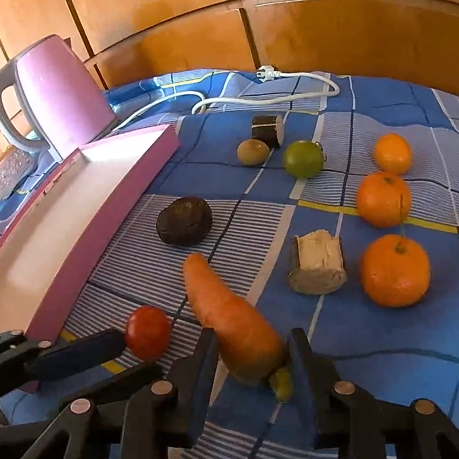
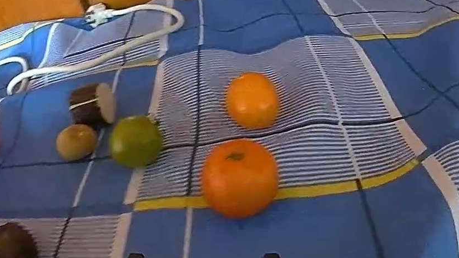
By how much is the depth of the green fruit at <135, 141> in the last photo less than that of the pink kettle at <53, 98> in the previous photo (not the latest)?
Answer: 9.1cm
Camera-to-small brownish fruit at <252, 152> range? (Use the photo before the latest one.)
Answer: 23.1cm
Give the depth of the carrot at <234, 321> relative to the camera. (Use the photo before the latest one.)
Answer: 11.5cm
